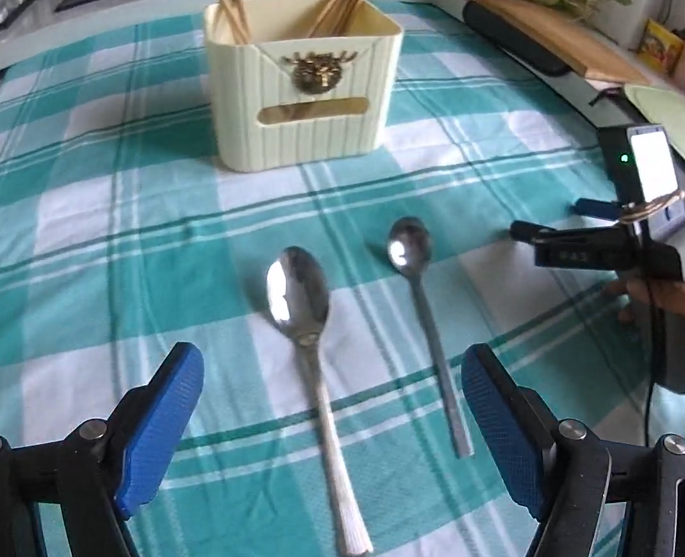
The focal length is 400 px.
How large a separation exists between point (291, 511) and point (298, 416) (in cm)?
6.0

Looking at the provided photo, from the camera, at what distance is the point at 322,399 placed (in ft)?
0.768

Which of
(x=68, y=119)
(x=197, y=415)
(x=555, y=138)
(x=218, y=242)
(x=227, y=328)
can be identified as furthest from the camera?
(x=555, y=138)

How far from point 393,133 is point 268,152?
0.145 m

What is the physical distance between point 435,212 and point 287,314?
0.536 ft

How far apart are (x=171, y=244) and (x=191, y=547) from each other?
219mm

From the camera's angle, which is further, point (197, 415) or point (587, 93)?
point (587, 93)

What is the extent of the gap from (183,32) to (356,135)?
416 mm

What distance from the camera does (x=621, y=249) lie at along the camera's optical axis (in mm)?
227

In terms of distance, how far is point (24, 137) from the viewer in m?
0.351

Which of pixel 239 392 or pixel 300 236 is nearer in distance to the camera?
pixel 239 392

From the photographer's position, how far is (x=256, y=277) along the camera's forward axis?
28.2 centimetres

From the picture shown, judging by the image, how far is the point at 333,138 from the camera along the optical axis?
0.342 m

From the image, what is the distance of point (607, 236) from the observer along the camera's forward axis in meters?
0.243

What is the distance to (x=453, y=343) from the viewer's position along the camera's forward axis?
0.268m

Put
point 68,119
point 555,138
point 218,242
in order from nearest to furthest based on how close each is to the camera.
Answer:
point 218,242, point 68,119, point 555,138

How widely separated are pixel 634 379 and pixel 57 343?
1.478ft

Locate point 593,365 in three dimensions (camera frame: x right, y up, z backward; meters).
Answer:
(0.199, -0.073, -0.265)

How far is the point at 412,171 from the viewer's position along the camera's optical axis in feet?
1.198

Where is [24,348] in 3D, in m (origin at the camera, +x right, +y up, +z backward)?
(-0.234, -0.058, -0.221)

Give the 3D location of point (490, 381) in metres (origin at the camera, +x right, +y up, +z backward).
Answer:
(0.042, -0.030, -0.105)

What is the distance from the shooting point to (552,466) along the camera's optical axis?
0.073 m
